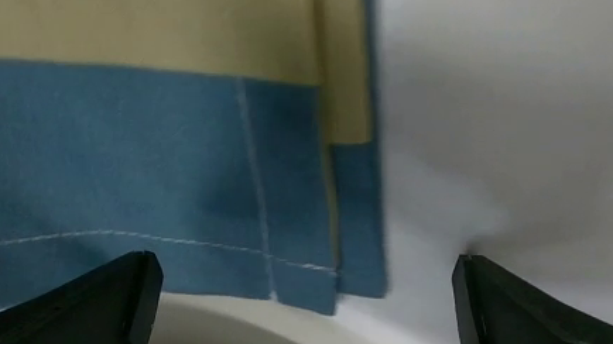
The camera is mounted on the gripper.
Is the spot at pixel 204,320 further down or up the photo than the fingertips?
down
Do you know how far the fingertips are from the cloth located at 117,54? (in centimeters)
7.1 cm
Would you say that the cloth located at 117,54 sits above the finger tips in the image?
yes
